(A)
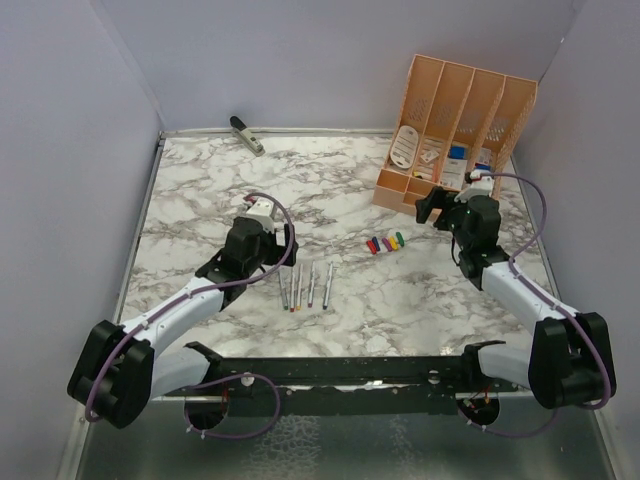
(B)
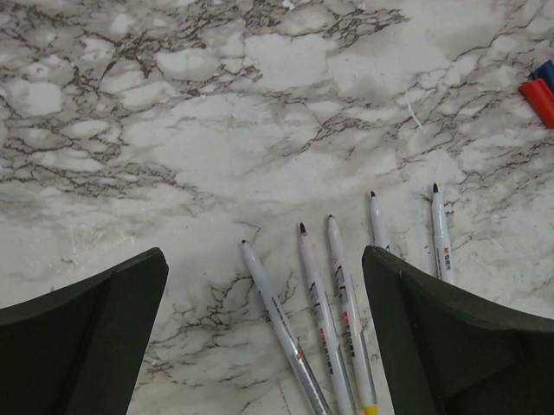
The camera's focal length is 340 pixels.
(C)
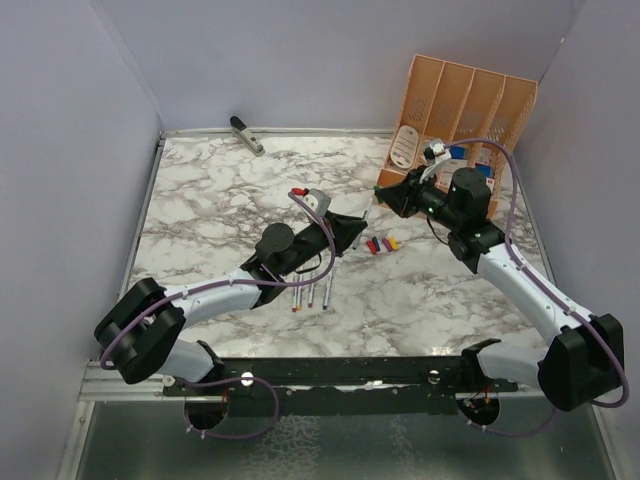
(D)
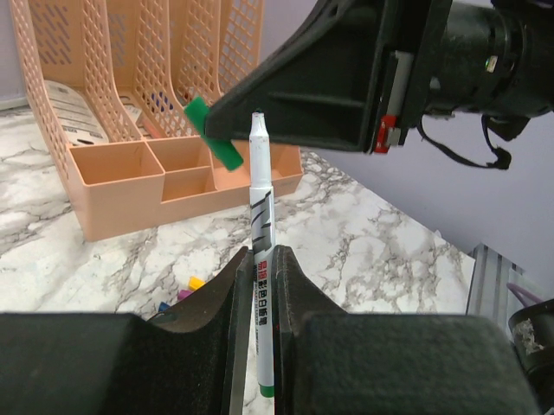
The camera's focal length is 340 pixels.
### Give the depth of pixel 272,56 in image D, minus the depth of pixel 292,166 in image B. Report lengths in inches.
-2.0

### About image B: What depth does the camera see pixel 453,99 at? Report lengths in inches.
9.9

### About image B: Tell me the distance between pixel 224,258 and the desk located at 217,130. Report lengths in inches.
3.3

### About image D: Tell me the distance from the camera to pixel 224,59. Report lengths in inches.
25.6

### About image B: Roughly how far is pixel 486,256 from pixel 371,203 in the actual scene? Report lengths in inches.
3.8

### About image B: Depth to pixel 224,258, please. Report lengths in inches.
8.4

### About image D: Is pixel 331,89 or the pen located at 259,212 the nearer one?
pen located at 259,212

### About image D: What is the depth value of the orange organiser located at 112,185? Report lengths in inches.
13.6

